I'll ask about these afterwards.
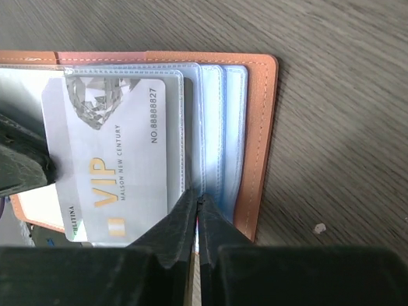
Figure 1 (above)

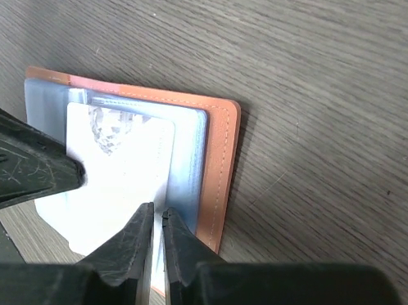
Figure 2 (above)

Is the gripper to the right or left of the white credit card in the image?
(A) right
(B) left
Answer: (A) right
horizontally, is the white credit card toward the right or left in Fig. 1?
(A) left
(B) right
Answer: (A) left
